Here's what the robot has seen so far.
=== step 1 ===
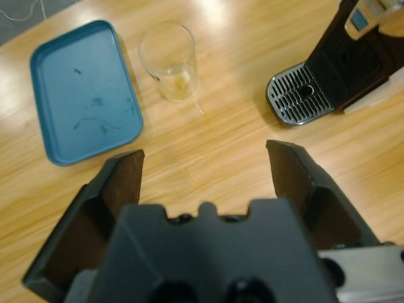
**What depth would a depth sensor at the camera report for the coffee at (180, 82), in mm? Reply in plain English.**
About 249 millimetres from the camera.

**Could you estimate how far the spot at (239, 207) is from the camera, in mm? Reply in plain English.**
Close to 276 millimetres.

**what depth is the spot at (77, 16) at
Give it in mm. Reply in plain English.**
The depth is 343 millimetres.

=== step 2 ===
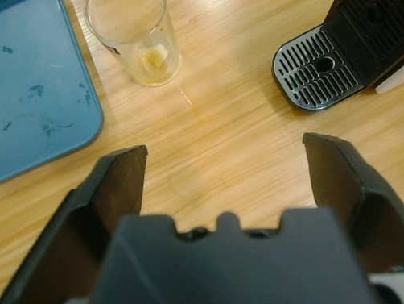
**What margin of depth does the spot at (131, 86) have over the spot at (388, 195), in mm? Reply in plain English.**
Estimated 224 millimetres.

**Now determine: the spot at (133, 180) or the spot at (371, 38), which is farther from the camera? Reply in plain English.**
Looks like the spot at (371, 38).

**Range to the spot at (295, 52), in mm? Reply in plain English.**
About 251 millimetres.

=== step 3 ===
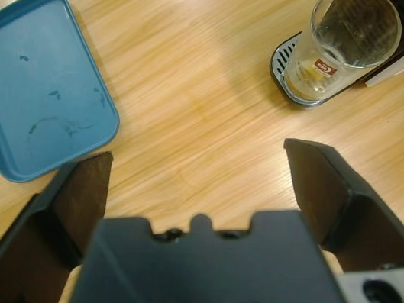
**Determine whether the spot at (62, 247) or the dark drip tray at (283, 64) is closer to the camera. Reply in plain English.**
The spot at (62, 247) is the nearer one.

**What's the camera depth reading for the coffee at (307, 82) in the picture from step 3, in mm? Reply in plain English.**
The camera is 222 millimetres from the coffee at (307, 82) in the picture from step 3.

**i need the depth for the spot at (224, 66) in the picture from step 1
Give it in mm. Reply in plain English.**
The camera is 305 millimetres from the spot at (224, 66) in the picture from step 1.

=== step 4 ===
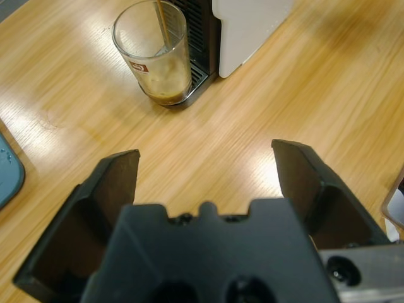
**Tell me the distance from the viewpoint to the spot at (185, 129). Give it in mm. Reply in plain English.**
Maybe 266 millimetres.

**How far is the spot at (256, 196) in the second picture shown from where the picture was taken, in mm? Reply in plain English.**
Close to 251 millimetres.

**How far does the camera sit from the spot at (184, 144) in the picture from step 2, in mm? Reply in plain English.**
Roughly 271 millimetres.

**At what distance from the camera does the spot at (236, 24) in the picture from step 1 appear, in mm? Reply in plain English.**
It's roughly 312 millimetres from the lens.

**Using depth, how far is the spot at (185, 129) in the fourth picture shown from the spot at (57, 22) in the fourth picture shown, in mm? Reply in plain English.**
~310 millimetres

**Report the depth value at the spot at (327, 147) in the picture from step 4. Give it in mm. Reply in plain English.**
Depth: 257 millimetres.

